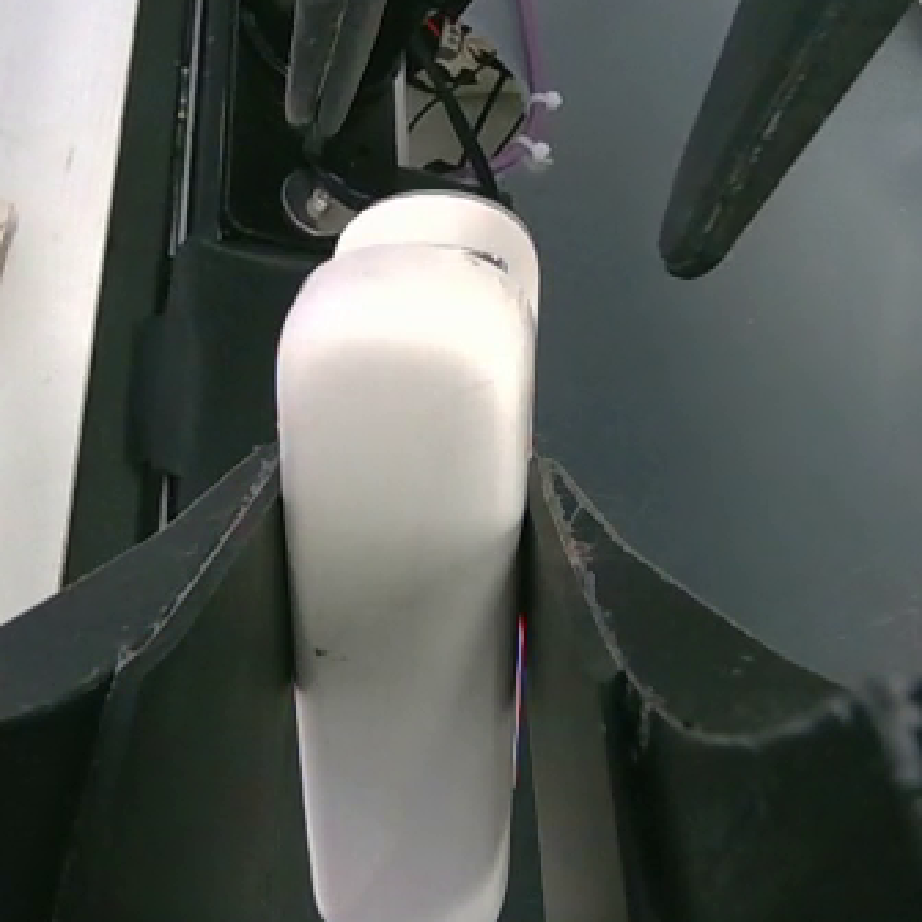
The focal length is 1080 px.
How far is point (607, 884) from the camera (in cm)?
6.7
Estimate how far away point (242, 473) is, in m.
0.133
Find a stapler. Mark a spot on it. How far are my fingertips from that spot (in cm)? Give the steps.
Where the fingertips would meet: at (408, 479), depth ≈ 14.9 cm
Stapler: at (410, 635), depth ≈ 12.6 cm
Ahead = object depth - fingertip depth = 12.6 - 14.9 = -2.3 cm
Right of the fingertips ≈ 0.1 cm
Down from the fingertips ≈ 1.5 cm
Distance = √(ahead² + right² + down²) = √((-2.3)² + 0.1² + 1.5²) = 2.7 cm
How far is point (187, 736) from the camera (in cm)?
8.7
